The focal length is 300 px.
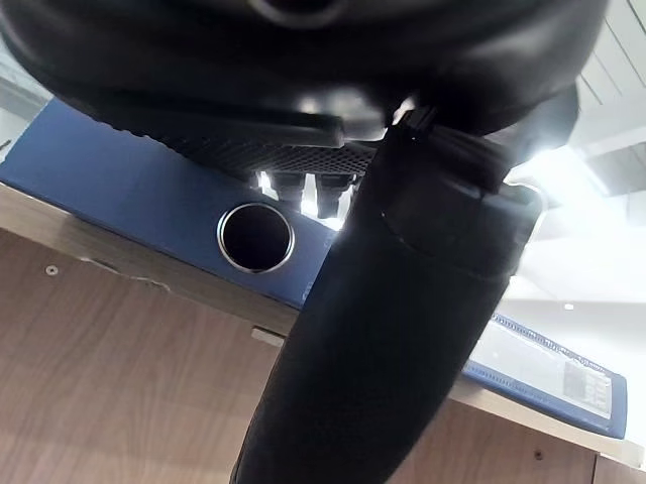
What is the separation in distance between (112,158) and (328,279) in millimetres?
93

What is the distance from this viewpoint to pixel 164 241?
0.326 feet

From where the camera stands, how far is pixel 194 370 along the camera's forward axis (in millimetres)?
289

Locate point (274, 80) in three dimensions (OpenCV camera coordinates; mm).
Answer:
(-9, -26, 44)

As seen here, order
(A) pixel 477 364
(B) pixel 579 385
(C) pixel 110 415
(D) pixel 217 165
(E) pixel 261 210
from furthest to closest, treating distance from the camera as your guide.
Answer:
(C) pixel 110 415
(B) pixel 579 385
(A) pixel 477 364
(E) pixel 261 210
(D) pixel 217 165

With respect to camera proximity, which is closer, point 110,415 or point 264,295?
point 264,295

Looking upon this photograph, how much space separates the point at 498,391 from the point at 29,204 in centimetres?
20.4

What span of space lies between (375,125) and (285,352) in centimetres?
4.7

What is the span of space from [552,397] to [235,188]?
17.6cm

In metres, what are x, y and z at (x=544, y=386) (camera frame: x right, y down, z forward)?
(0.103, 0.063, 0.148)

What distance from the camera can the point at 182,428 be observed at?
0.956 ft

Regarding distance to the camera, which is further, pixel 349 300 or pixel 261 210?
pixel 261 210

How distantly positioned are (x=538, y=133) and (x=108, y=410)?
36.0 centimetres

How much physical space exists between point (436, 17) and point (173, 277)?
4.66 inches

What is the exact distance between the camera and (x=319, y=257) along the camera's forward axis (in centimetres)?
11.3

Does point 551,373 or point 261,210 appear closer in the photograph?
point 261,210

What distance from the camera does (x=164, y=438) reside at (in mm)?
286

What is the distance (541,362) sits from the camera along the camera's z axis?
151mm

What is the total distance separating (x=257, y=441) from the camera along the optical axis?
6.3cm

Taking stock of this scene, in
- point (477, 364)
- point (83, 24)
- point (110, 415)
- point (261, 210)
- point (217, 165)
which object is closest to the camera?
point (83, 24)

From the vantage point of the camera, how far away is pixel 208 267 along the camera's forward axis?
10.2 cm

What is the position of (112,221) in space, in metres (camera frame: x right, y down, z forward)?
(-0.071, -0.012, 0.096)

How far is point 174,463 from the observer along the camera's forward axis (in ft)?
0.954
